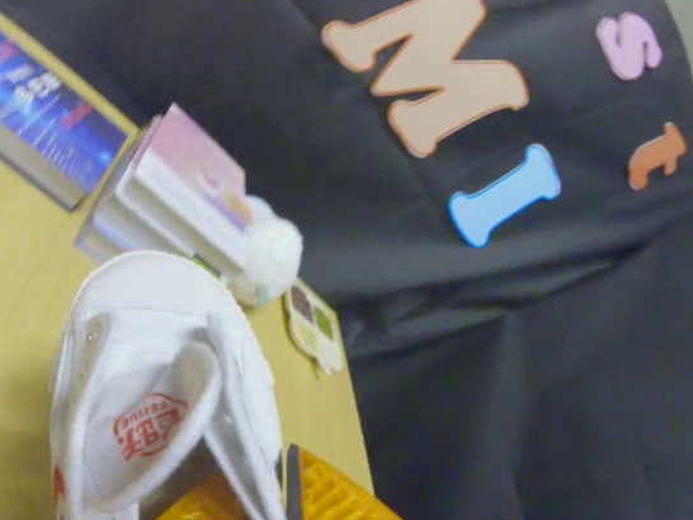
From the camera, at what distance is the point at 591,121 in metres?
0.843

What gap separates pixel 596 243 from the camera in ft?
3.358

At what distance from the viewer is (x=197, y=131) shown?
0.546 m

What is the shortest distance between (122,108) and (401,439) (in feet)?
3.474

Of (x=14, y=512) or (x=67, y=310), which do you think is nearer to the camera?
(x=14, y=512)

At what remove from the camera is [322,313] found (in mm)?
771

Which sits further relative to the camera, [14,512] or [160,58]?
[160,58]

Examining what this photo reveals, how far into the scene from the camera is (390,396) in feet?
3.541

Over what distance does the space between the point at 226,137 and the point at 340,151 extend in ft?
0.711

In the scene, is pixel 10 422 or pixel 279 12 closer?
pixel 10 422

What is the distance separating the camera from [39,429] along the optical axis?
19.3 cm

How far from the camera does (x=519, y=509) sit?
75.3 centimetres

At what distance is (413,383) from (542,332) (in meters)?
0.389

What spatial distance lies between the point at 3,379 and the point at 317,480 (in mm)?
225

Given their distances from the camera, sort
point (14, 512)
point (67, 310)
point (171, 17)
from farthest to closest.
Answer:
point (171, 17)
point (67, 310)
point (14, 512)

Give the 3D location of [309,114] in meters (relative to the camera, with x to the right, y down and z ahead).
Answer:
(-0.060, -0.306, 0.727)

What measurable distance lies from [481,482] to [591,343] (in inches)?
19.24

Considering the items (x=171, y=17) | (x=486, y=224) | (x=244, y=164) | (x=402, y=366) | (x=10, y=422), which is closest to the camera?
(x=10, y=422)

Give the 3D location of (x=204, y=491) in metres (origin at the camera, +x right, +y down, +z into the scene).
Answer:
(-0.039, 0.077, 0.099)

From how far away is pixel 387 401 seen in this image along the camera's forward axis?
1074 millimetres

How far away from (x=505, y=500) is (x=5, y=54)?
1284 millimetres

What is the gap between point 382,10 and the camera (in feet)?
2.031

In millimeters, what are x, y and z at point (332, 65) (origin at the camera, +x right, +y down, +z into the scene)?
(-13, -397, 676)
